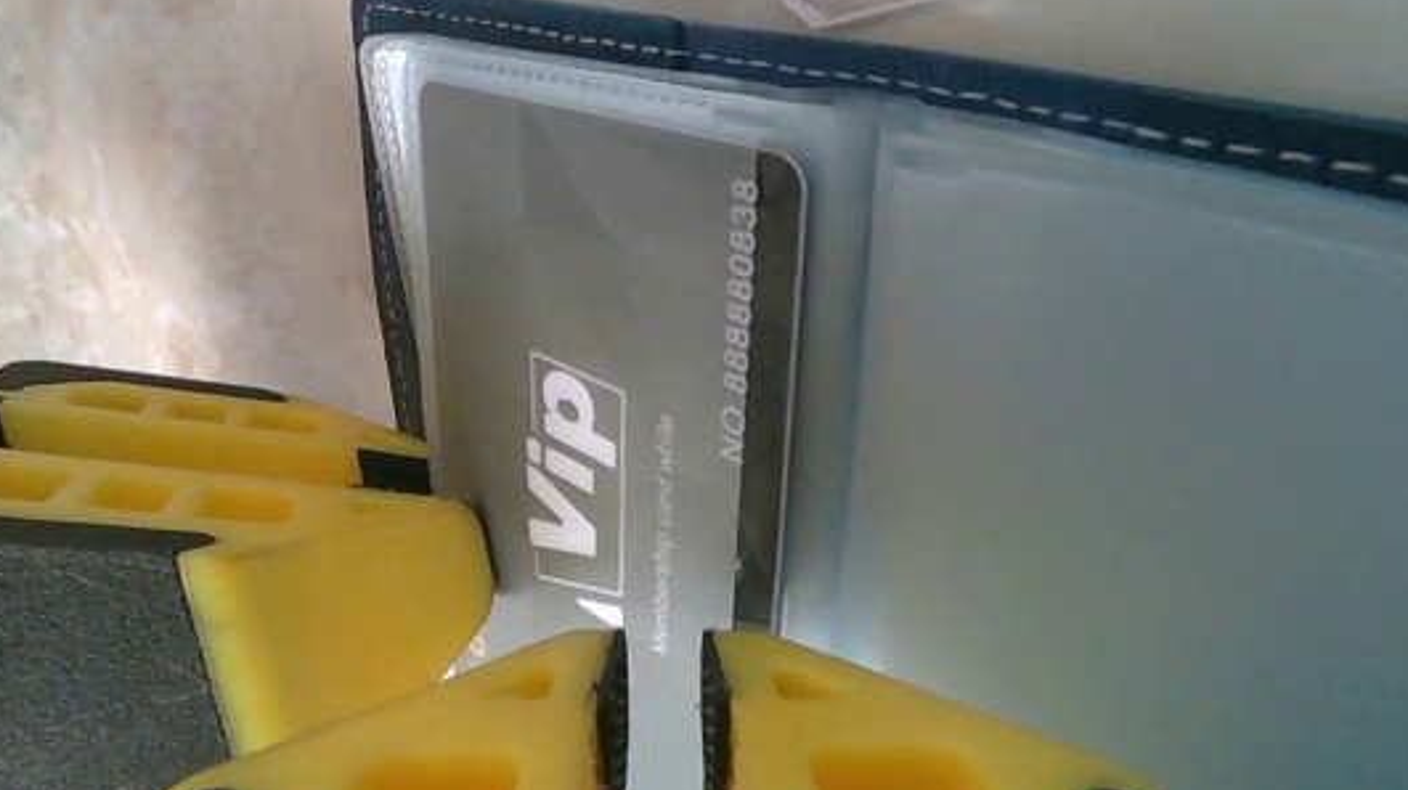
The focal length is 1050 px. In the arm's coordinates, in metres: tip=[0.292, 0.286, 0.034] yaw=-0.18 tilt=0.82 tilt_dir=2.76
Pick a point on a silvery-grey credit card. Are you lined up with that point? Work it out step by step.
Silvery-grey credit card: pixel (616, 261)
Going straight down, the gripper lands at: (744, 632)
Offset right in the picture ~ -0.017 m
Offset up in the picture ~ 0.033 m
Picture right, in the arm's axes = (cos(yaw), sin(yaw)) = (cos(-0.18), sin(-0.18)) = (0.984, -0.179)
Picture up, in the arm's axes = (-sin(yaw), cos(yaw)) = (0.179, 0.984)
Move = offset right * picture right + offset up * picture up = -0.017 * (0.984, -0.179) + 0.033 * (0.179, 0.984) = (-0.011, 0.036) m
Target = tip + move = (0.292, 0.286) + (-0.011, 0.036) = (0.281, 0.322) m
Length of the move = sqrt((-0.011)**2 + 0.036**2) = 0.038 m
Lined up (within 0.02 m)? 0.038 >= 0.02, so no
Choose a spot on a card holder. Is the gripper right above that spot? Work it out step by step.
Card holder: pixel (1152, 380)
Going straight down, the gripper lands at: (744, 632)
Offset right in the picture ~ 0.032 m
Offset up in the picture ~ 0.033 m
Picture right, in the arm's axes = (cos(yaw), sin(yaw)) = (cos(-0.18), sin(-0.18)) = (0.984, -0.179)
Picture up, in the arm's axes = (-sin(yaw), cos(yaw)) = (0.179, 0.984)
Move = offset right * picture right + offset up * picture up = 0.032 * (0.984, -0.179) + 0.033 * (0.179, 0.984) = (0.037, 0.027) m
Target = tip + move = (0.292, 0.286) + (0.037, 0.027) = (0.329, 0.313) m
Length of the move = sqrt(0.037**2 + 0.027**2) = 0.046 m
Lined up (within 0.02 m)? 0.046 >= 0.02, so no
